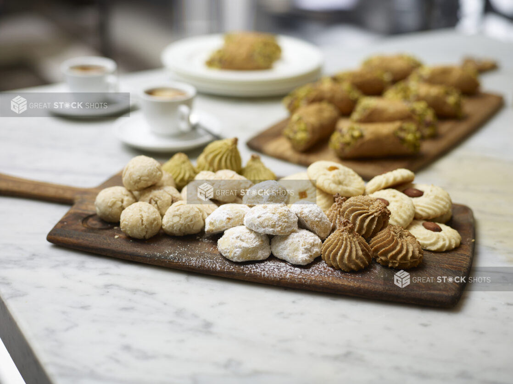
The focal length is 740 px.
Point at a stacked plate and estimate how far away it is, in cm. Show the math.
Pixel: (243, 82)
Opposite edges: (164, 65), (320, 71)
Span in the image = sqrt((320 - 164)^2 + (71 - 65)^2) = 156 px
Real span ≈ 21.5 cm
Distance = focal length * real span / span in the image = 740 * 21.5 / 156 = 102.0 cm
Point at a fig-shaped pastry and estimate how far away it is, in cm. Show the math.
Pixel: (346, 249)
Opposite edges: (329, 235), (366, 266)
Span in the image = sqrt((366 - 329)^2 + (266 - 235)^2) = 48 px
Real span ≈ 4.1 cm
Distance = focal length * real span / span in the image = 740 * 4.1 / 48 = 63.2 cm
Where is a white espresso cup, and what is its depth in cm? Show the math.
Pixel: (91, 75)
Opposite edges: (60, 68), (117, 82)
Span in the image = sqrt((117 - 60)^2 + (82 - 68)^2) = 59 px
Real span ≈ 7.2 cm
Distance = focal length * real span / span in the image = 740 * 7.2 / 59 = 90.3 cm
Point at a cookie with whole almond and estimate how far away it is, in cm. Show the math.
Pixel: (427, 200)
Opposite edges: (398, 186), (450, 210)
Span in the image = sqrt((450 - 398)^2 + (210 - 186)^2) = 57 px
Real span ≈ 5.2 cm
Distance = focal length * real span / span in the image = 740 * 5.2 / 57 = 67.5 cm
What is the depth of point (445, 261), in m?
0.645
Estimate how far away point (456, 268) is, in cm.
63.7
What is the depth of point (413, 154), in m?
0.837
